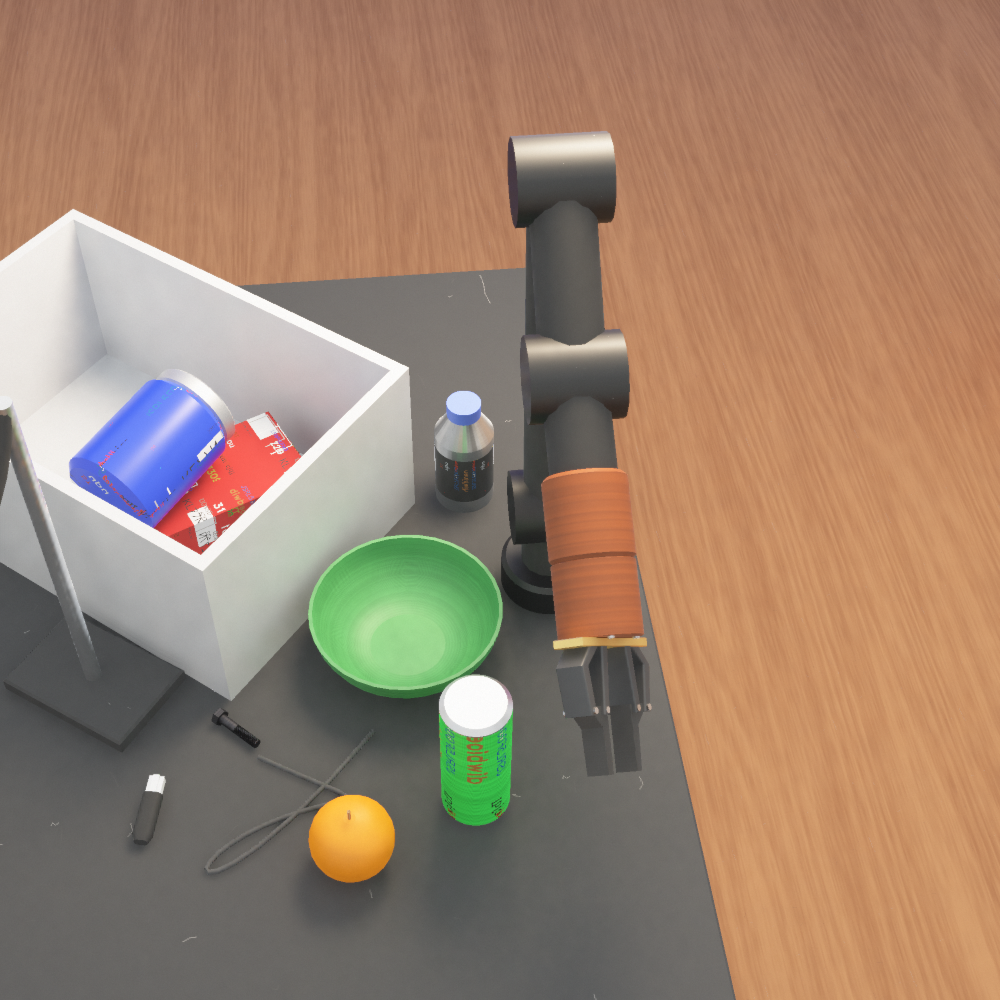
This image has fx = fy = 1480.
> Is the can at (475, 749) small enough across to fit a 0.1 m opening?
yes
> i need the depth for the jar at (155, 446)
It's 1.194 m away.
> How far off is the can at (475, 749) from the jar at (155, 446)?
Just about 0.371 m.
